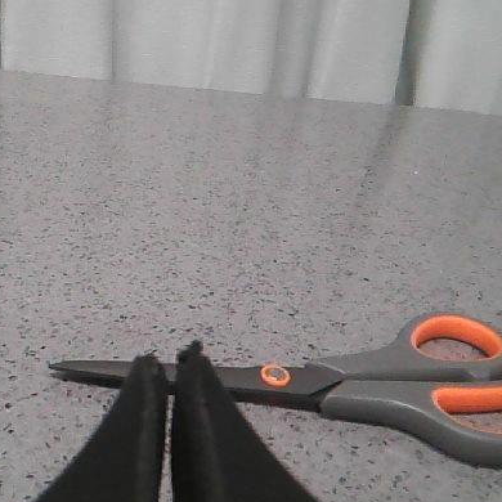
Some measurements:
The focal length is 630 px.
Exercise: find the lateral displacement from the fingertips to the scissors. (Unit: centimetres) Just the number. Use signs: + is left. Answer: -8.8
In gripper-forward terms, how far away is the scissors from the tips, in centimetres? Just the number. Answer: 9.5
